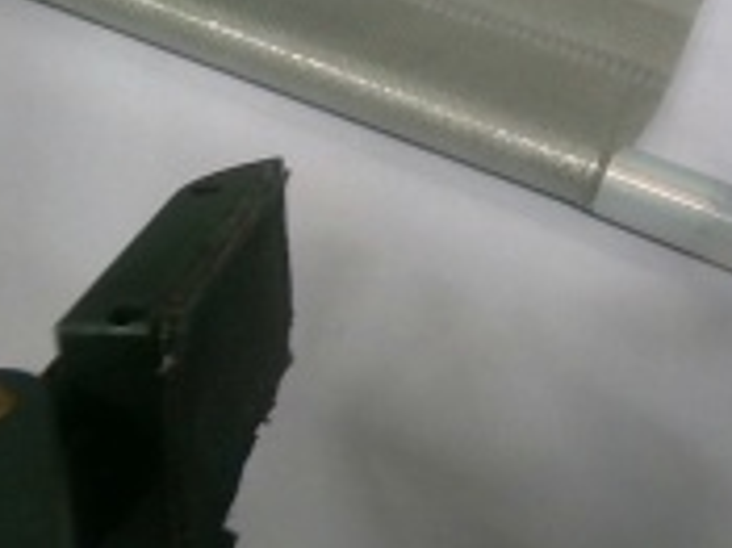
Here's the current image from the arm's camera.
Need depth of the spot at pixel (135, 6) from the camera.
Options: 30 centimetres | 59 centimetres | 15 centimetres
15 centimetres
Give an estimate of the distance between the spot at pixel (98, 265) and the spot at pixel (324, 148).
Options: 2 centimetres | 16 centimetres | 4 centimetres | 8 centimetres
4 centimetres
distance from the spot at pixel (106, 194) to the spot at pixel (608, 386)?
Options: 16 centimetres | 4 centimetres | 8 centimetres | 2 centimetres
8 centimetres
